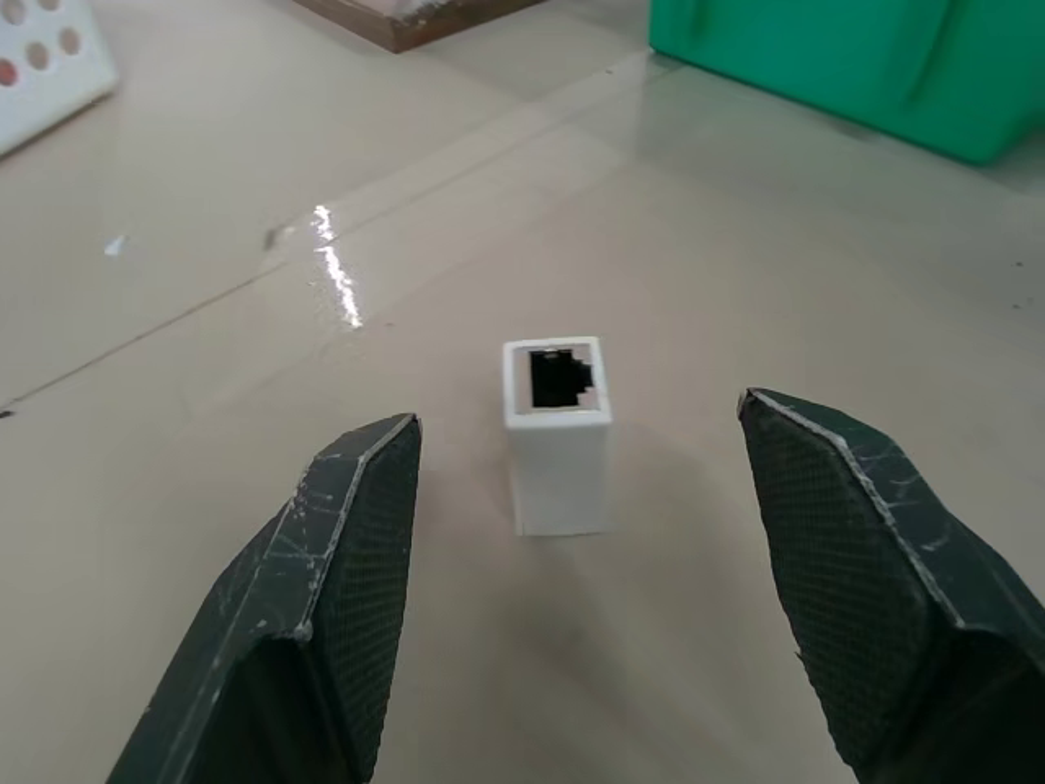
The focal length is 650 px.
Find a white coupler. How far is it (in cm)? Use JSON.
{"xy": [559, 432], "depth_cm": 10.1}
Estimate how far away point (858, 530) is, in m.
0.069
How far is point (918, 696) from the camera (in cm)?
6.0
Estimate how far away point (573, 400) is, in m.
0.108
